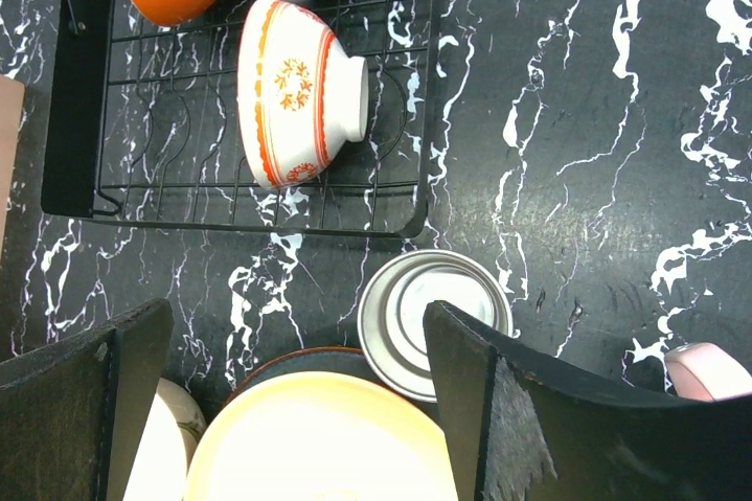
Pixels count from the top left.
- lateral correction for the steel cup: right
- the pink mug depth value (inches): 7.0
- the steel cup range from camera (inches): 10.0
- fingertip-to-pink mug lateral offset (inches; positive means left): -6.4
